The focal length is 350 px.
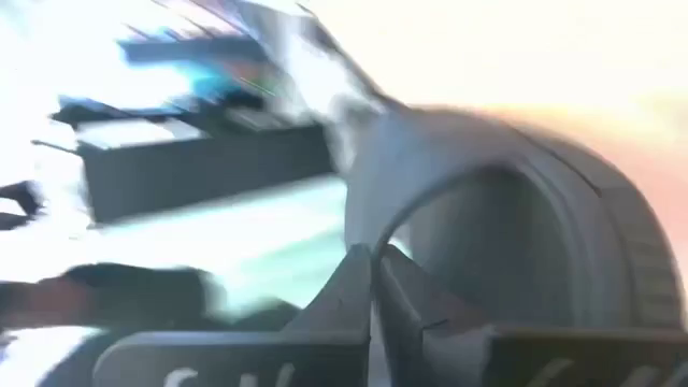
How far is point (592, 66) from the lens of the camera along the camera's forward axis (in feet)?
0.47

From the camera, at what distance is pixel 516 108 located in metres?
0.18

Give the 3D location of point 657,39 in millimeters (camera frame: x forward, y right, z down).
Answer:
(124, 113, -56)

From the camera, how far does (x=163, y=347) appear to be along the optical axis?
0.03 metres

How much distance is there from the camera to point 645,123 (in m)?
0.13

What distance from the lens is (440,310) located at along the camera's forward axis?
6.5cm

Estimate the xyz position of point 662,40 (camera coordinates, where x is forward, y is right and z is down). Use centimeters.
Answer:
(12.3, 11.4, -5.5)

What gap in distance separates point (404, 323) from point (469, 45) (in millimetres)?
183

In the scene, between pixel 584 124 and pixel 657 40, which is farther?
pixel 584 124

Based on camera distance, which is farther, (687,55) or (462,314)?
(687,55)

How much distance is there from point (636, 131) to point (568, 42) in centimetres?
4.8

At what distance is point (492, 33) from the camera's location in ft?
0.61

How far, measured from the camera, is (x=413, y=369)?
68mm

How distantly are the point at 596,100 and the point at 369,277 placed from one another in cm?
13.6

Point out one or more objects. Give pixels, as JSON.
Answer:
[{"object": "arched strap", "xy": [559, 183]}]

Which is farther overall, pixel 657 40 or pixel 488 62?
pixel 488 62

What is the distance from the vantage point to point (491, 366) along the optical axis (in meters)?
0.04

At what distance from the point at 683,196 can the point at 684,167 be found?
0.036 ft
